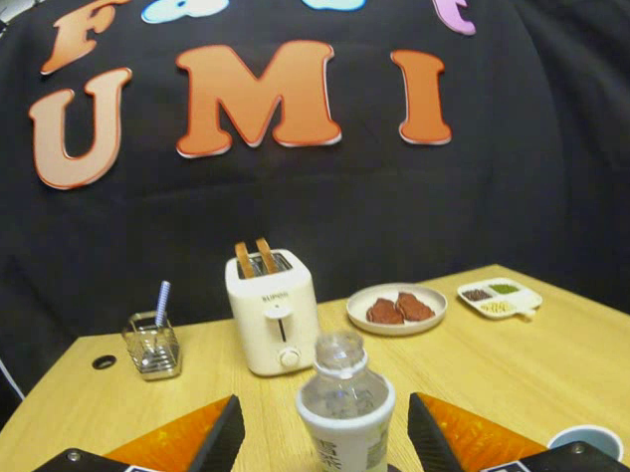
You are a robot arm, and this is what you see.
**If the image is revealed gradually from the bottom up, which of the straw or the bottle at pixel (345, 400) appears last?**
the straw

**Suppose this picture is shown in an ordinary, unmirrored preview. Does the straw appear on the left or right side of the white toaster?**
left

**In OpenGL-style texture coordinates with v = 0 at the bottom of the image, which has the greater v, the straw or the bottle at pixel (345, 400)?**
the straw

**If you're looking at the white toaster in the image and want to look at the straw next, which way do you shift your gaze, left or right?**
left

